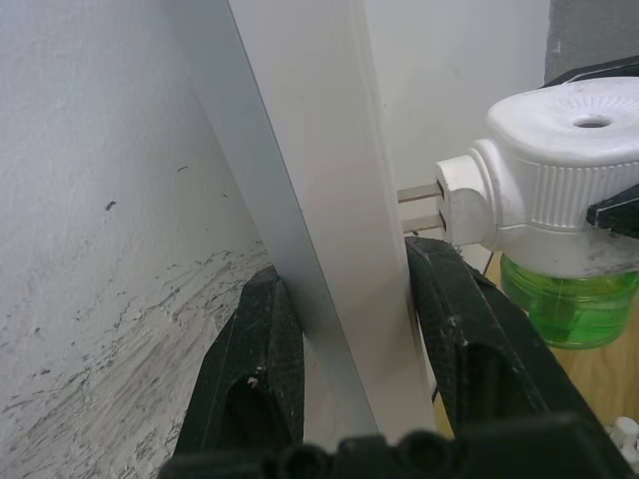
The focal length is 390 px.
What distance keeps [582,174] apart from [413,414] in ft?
0.254

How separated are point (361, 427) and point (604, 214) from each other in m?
0.086

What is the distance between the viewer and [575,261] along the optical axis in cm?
10.9

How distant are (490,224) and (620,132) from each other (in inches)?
1.53

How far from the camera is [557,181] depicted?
9.9cm

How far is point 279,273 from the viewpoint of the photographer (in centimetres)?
8.8

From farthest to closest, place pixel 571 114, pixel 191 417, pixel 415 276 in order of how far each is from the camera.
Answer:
pixel 571 114, pixel 415 276, pixel 191 417

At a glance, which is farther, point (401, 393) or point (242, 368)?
point (401, 393)

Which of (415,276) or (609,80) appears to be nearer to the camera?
(415,276)

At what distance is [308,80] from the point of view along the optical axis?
0.227 ft

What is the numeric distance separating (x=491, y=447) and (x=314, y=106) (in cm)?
6.0

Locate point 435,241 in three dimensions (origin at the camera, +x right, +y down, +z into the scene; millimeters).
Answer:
(27, 1, 90)

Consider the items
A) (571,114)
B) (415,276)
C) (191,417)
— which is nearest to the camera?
(191,417)

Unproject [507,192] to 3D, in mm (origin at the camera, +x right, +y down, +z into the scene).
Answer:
(52, -13, 107)

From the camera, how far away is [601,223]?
0.096 m

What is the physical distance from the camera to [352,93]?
70mm

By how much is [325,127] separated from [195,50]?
26 mm

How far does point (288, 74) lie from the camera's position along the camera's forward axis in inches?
2.68

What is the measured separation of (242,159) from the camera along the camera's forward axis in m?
0.076

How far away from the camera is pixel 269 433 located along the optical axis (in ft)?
0.219

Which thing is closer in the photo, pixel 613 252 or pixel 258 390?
pixel 258 390

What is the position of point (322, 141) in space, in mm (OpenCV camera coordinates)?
(1, -18, 72)

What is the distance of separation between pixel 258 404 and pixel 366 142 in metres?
0.050
